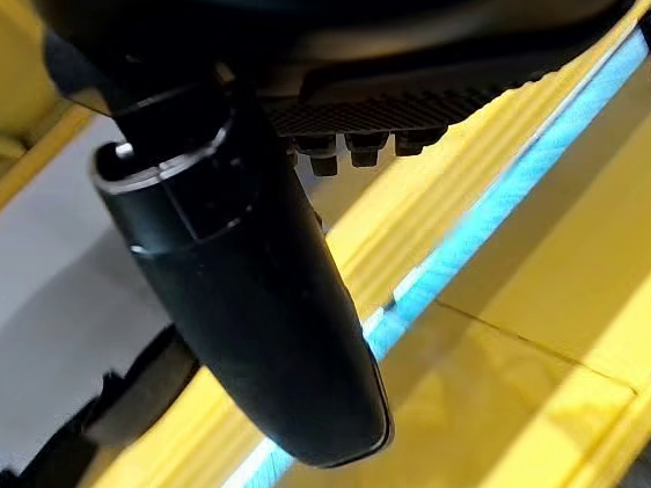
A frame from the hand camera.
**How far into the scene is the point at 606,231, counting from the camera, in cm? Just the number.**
57.9

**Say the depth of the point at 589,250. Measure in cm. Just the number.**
57.7

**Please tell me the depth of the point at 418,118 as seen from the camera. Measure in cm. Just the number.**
6.7

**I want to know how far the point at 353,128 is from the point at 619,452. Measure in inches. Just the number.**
20.2

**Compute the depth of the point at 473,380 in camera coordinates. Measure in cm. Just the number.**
57.2

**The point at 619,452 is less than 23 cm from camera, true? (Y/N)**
N

